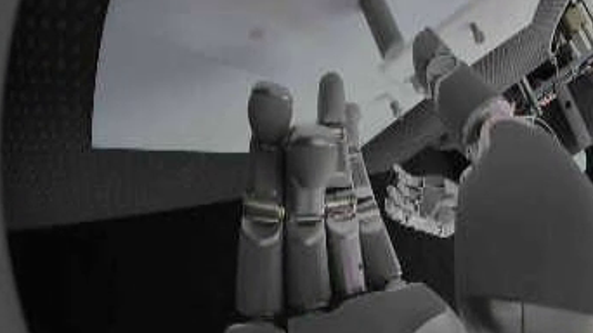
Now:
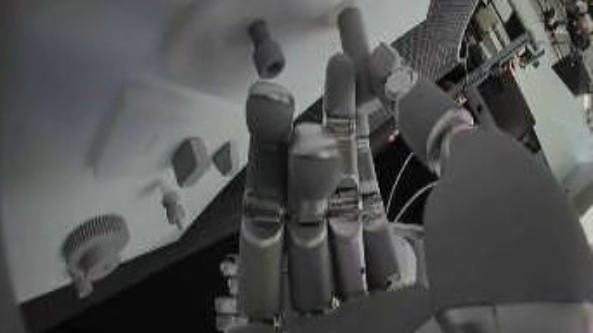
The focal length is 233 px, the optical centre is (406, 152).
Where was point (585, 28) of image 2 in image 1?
out of view
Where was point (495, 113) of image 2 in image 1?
[583, 111]
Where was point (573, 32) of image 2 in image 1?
out of view
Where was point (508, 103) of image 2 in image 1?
out of view
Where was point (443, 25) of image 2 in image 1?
[540, 27]
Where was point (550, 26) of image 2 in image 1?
out of view
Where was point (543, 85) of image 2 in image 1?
out of view
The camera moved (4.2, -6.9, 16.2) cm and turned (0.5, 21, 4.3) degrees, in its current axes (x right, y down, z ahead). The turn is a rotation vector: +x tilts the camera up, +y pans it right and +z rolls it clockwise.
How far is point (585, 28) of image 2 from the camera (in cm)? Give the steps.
Match in image 1: out of view, so can't triangulate
Depth by eye ≈ 179.2 cm
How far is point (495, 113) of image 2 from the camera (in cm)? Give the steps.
Match in image 1: (583, 111)
Lens distortion: too large to triangulate
Depth by eye ≈ 129.8 cm
